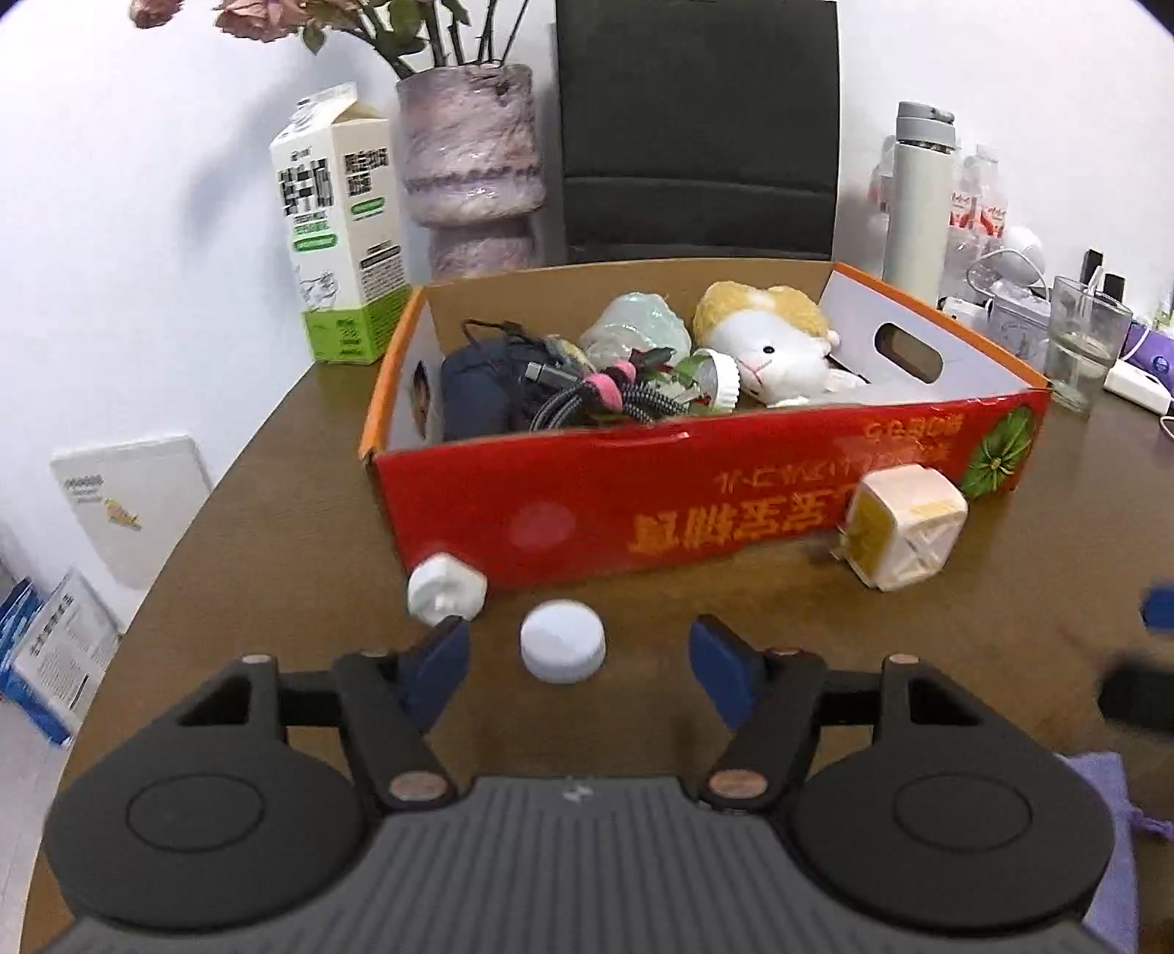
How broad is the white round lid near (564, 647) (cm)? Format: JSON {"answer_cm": 2.9}
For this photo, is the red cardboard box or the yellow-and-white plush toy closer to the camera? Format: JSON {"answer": "red cardboard box"}
